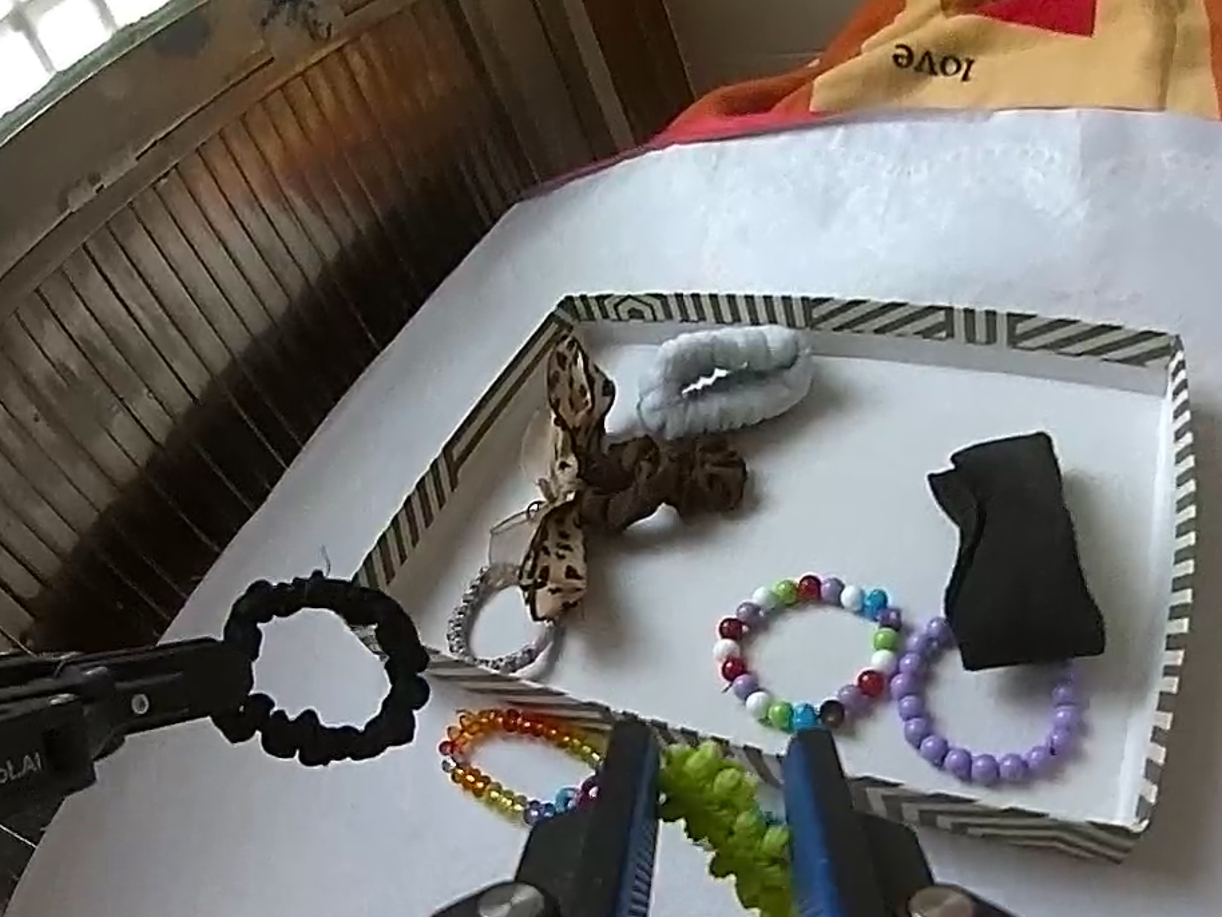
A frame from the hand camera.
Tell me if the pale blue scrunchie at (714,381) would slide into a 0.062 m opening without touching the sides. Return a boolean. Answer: True
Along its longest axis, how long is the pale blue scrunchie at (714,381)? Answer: ~0.080 m.
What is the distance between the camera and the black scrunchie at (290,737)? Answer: ~0.204 m.
